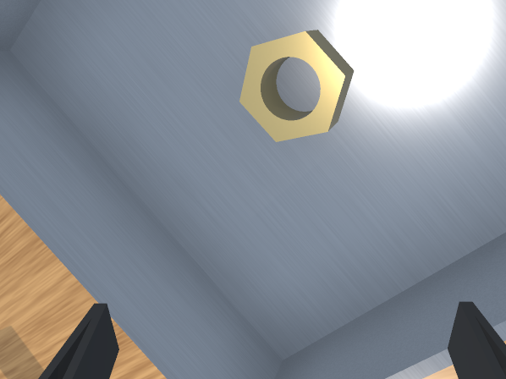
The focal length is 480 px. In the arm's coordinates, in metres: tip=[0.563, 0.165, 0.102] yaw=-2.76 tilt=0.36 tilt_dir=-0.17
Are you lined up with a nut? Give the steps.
Nut: at (269, 98)
Spot straight below the gripper: (364, 169)
Error right in the picture ≈ -0.038 m
Error up in the picture ≈ 0.031 m
Picture right, in the arm's axes = (cos(yaw), sin(yaw)) = (cos(-2.76), sin(-2.76)) = (-0.928, -0.372)
Picture up, in the arm's axes = (-sin(yaw), cos(yaw)) = (0.372, -0.928)
Move = error right · picture right + error up · picture up = -0.038 · (-0.928, -0.372) + 0.031 · (0.372, -0.928) = (0.047, -0.015) m
New position = tip + move = (0.563, 0.165) + (0.047, -0.015) = (0.610, 0.150) m
Length of the move = √(0.047² + (-0.015)²) = 0.049 m
Lined up (within 0.02 m)? 0.049 ≥ 0.02, so no
